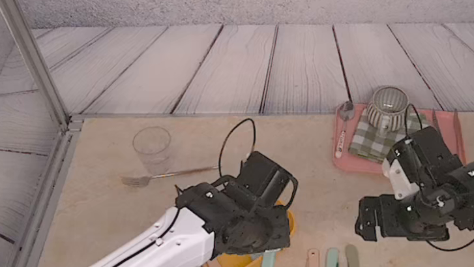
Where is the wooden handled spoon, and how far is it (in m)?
(139, 181), 1.099 m
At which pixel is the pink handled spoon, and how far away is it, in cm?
(346, 109), 123.1 cm
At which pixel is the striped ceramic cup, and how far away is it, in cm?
(388, 106), 122.1 cm
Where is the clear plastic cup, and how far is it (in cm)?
(153, 143), 112.5 cm
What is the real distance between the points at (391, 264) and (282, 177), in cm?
42.8
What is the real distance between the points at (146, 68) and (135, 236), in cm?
71.4
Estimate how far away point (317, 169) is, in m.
1.133
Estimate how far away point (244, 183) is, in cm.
63.9
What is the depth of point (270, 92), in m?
1.222
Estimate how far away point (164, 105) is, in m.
1.254
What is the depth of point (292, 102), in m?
1.247
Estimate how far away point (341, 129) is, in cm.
120.3
